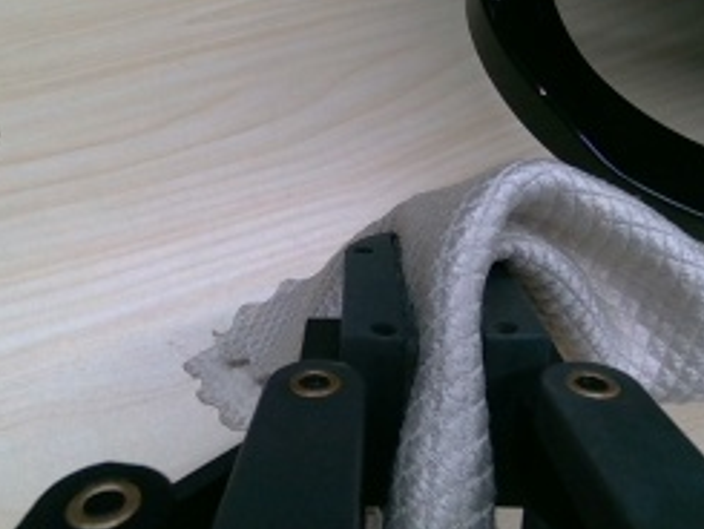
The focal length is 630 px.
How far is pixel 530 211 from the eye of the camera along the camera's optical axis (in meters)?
0.106

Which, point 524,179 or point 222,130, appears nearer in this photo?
point 524,179

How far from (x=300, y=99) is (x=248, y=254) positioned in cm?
7.8

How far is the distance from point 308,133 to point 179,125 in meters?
0.053

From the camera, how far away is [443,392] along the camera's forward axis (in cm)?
8.0

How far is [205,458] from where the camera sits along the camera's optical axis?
19.7 cm

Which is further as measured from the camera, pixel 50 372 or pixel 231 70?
pixel 231 70

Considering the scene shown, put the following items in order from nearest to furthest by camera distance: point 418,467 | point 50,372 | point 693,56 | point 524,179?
point 418,467
point 524,179
point 50,372
point 693,56

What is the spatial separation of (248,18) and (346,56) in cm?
5.0

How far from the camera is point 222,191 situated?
24.4 cm

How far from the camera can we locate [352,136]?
0.261m

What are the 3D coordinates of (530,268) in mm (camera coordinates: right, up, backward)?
(31, -1, -108)

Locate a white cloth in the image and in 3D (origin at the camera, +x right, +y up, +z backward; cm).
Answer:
(558, 268), at (3.7, -0.1, -11.1)

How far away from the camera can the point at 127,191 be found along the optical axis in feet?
0.791

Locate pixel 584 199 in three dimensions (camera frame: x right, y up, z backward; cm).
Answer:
(3.9, 1.1, -10.4)

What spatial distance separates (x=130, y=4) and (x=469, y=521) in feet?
0.944

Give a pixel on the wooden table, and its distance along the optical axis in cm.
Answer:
(10, 70), 26.6 cm

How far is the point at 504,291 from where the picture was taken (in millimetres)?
94

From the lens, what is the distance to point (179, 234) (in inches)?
9.21
